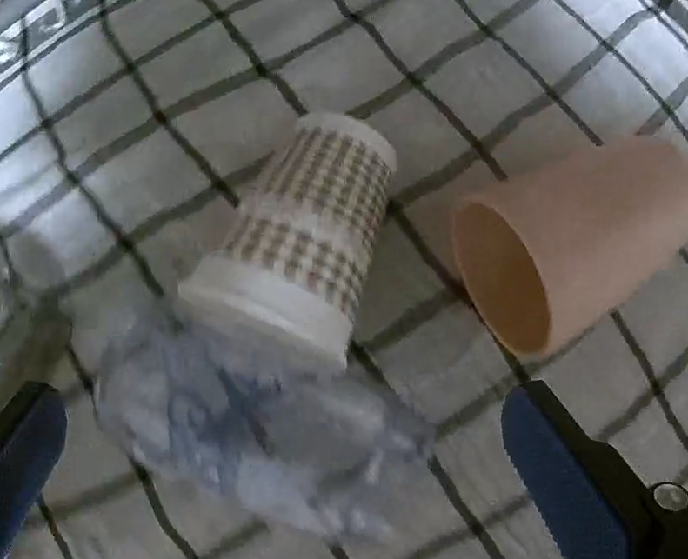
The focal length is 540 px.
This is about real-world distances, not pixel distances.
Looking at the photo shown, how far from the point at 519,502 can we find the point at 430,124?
0.648 ft

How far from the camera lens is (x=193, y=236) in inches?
10.30

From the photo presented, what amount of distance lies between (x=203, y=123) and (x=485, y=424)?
0.697 feet

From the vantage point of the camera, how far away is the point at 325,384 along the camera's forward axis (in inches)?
7.47

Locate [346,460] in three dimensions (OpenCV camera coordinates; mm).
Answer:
(2, 62, 176)

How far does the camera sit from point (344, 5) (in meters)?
0.290

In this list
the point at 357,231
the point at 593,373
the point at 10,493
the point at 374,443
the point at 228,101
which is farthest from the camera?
the point at 228,101

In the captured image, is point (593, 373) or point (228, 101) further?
point (228, 101)

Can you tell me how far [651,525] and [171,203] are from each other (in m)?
0.253

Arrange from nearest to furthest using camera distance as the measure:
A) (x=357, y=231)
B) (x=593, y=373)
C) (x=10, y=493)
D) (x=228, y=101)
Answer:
(x=10, y=493) < (x=357, y=231) < (x=593, y=373) < (x=228, y=101)

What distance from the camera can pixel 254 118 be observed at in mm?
274

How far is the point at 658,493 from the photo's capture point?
7.3 cm

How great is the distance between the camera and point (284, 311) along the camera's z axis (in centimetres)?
18.6

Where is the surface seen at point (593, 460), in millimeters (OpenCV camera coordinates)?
(44, 32, 83)

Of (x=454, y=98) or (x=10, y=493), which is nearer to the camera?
(x=10, y=493)

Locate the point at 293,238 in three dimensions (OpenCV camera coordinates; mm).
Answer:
(-18, -15, 195)

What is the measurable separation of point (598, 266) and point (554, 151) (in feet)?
0.337

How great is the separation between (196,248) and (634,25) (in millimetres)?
309

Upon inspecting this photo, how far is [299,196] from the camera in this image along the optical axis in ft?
0.665

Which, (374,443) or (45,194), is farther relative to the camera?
(45,194)

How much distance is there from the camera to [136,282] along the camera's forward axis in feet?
0.844

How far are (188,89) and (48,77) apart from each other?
0.328ft

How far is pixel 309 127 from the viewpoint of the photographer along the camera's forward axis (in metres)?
0.224
